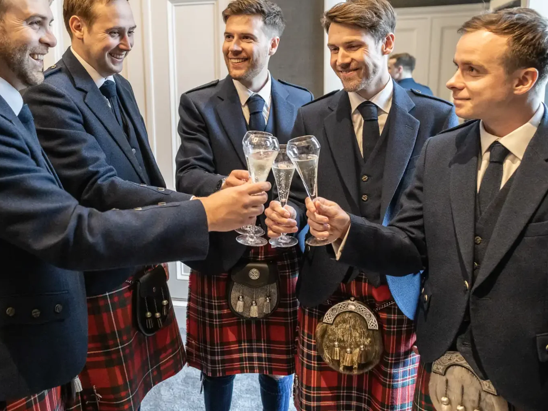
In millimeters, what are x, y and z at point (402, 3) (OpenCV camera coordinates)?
(749, -1186, 3097)

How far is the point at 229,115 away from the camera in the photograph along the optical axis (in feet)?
6.67

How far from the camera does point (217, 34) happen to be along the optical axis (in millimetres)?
3347

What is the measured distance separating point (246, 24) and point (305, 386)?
1360mm

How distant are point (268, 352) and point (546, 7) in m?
2.45

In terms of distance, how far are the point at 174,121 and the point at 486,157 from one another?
2502 mm

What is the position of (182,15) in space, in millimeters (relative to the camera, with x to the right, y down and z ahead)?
(-597, -1233, 3351)

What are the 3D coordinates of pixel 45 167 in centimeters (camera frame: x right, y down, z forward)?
(-58, -10, 128)

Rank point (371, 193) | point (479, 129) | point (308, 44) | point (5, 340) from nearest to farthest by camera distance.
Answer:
point (5, 340)
point (479, 129)
point (371, 193)
point (308, 44)

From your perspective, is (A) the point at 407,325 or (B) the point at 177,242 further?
(A) the point at 407,325

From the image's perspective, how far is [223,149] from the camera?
2.03 m

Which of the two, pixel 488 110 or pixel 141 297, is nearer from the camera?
pixel 488 110

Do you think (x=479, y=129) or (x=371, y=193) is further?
(x=371, y=193)

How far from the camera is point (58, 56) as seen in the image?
3.45 m

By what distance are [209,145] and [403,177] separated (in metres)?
0.76

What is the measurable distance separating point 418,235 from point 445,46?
6.57 ft

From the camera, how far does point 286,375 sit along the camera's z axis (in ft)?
6.85

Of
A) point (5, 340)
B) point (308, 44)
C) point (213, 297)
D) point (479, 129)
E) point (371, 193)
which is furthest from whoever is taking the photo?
point (308, 44)

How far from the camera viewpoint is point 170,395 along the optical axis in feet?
9.53

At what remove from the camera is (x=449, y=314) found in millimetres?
1382

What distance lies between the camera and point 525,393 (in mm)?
1274

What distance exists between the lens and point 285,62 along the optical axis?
330 cm

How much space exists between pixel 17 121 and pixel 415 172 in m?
1.08
